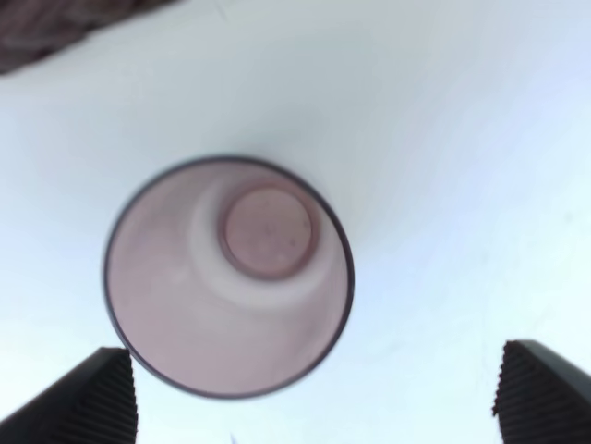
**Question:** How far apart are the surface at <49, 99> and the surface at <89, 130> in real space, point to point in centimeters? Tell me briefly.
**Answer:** Around 2.1 centimetres.

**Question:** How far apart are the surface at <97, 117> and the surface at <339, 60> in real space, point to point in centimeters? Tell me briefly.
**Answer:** Around 10.8 centimetres.

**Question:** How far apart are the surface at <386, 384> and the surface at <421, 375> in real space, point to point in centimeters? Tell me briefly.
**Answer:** Around 1.7 centimetres.

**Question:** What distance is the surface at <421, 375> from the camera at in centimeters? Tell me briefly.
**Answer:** It's roughly 25.8 centimetres from the lens.

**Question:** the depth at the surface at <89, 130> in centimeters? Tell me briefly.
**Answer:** Maybe 24.8 centimetres.

